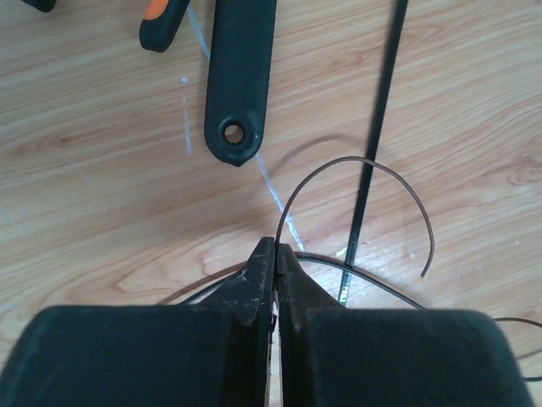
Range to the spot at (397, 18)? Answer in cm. 14.1 cm
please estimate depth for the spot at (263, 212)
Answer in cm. 15.6 cm
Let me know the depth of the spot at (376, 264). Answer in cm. 17.8 cm
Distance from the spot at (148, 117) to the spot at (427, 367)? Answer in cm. 13.3 cm
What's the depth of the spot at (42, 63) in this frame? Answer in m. 0.122 m
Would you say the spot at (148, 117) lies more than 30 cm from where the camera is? no
